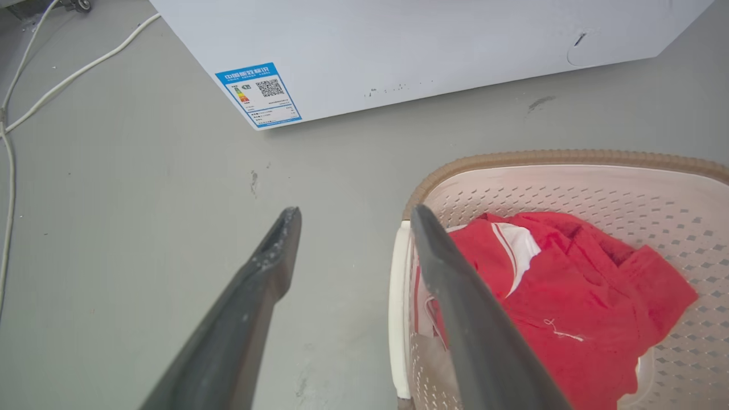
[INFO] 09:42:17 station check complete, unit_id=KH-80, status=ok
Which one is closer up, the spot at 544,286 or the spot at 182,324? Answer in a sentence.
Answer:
Of the spot at 544,286 and the spot at 182,324, nearest the camera position is the spot at 544,286.
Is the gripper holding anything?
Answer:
No, it's empty
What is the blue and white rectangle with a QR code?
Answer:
An energy label sticker
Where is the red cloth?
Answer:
In the basket
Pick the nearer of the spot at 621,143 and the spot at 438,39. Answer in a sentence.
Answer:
Looking at the spot at 621,143 and the spot at 438,39, the camera sits closer to the spot at 438,39.
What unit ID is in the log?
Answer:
The unit ID in the log is KH-80.
